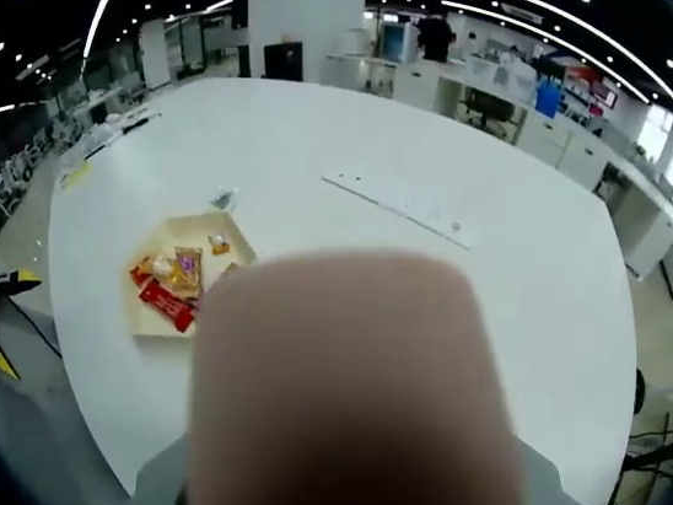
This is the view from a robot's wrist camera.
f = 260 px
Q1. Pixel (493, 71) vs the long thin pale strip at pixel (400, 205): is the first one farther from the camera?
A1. yes

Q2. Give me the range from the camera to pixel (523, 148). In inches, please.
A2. 60.8 inches

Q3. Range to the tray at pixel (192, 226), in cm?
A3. 35.5 centimetres

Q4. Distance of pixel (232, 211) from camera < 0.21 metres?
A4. no

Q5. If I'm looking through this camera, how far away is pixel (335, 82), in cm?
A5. 260.2 centimetres

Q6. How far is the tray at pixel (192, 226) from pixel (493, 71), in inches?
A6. 87.2 inches

